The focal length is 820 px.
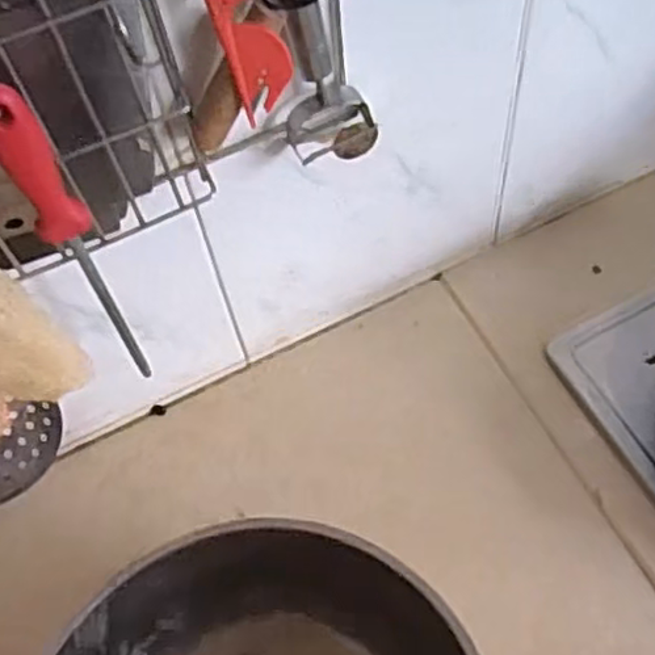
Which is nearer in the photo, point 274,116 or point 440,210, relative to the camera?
point 274,116

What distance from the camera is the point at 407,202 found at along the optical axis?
639mm

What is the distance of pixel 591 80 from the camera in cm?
61.3

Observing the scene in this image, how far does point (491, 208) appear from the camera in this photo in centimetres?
70.4

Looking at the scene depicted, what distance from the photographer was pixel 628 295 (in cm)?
70.9

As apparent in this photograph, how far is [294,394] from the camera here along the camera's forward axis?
0.708 meters

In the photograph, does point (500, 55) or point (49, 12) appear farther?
point (500, 55)

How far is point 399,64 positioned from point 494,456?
32.4 cm

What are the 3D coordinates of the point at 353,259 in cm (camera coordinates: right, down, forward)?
(2.2, -5.7, 67.8)

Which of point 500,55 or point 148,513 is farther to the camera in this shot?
point 148,513

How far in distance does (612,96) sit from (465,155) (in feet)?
0.469

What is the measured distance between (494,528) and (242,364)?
0.805ft

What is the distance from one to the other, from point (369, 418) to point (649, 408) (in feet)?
0.749

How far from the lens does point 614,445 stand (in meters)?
0.657

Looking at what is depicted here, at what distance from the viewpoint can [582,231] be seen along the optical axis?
2.497 feet

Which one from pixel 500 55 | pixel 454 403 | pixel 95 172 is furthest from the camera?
pixel 454 403

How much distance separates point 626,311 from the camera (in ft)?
2.295

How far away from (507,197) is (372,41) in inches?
10.46

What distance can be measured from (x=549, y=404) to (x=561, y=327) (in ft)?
0.236

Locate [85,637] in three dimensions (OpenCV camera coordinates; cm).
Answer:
(-14.6, 18.7, 53.9)

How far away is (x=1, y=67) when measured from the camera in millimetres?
344

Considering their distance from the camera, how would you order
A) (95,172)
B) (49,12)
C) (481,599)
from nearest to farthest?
(49,12)
(95,172)
(481,599)

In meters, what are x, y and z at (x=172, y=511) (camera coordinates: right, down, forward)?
(-0.119, 0.141, 0.670)
